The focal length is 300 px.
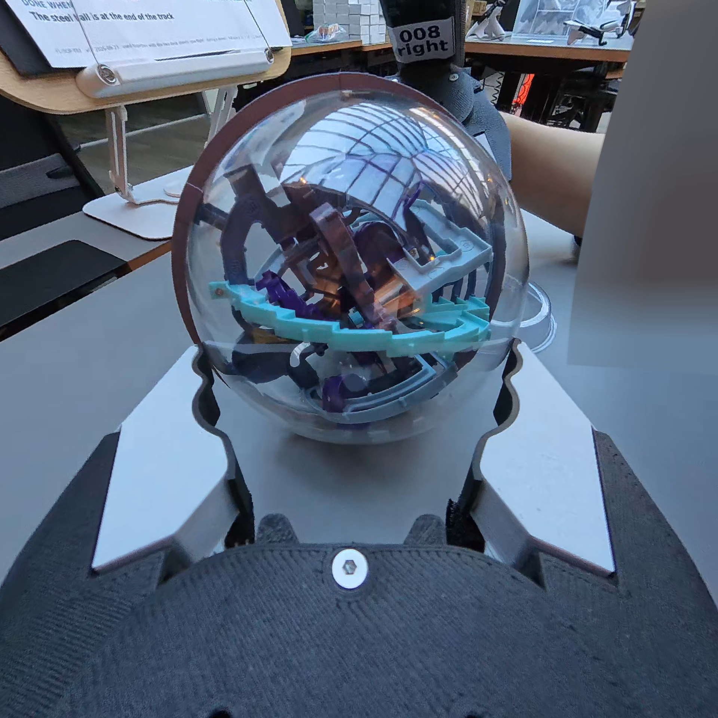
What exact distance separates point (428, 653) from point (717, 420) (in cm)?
28.7

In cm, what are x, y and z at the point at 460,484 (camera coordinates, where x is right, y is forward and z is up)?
(5.9, 17.5, -7.3)

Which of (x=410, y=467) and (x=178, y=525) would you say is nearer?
(x=178, y=525)

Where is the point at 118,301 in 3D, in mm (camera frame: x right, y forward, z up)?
(-219, 274, 52)

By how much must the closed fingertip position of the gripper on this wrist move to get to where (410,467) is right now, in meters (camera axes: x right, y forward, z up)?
(0.031, 0.028, -0.080)

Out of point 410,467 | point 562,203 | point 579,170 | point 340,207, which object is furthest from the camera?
point 562,203

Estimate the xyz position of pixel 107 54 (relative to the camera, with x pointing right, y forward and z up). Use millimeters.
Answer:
(-203, 243, 246)

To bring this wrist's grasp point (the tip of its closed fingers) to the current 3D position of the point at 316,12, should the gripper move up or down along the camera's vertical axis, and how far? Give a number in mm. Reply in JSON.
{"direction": "up", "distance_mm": 2778}

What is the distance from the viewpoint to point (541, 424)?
82 mm

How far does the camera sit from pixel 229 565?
0.051 metres

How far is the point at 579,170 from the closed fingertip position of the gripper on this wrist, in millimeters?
306

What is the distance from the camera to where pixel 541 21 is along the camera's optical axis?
1.388 m

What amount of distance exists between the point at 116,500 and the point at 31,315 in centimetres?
31.8

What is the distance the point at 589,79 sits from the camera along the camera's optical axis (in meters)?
1.371

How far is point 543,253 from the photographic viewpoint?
34.5 cm

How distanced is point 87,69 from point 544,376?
380 mm

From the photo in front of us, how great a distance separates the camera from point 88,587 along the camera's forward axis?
5.2 centimetres

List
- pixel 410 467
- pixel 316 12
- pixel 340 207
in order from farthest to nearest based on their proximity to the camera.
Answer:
1. pixel 316 12
2. pixel 410 467
3. pixel 340 207

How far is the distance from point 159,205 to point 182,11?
0.193 m

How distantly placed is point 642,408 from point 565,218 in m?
0.217

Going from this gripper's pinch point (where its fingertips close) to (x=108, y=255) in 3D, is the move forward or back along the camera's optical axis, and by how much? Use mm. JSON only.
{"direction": "forward", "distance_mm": 170}

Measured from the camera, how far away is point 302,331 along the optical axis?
96mm

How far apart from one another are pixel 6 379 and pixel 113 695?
285mm

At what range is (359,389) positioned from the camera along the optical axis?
11.4cm

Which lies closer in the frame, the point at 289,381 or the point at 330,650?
the point at 330,650

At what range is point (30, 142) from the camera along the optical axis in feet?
2.716
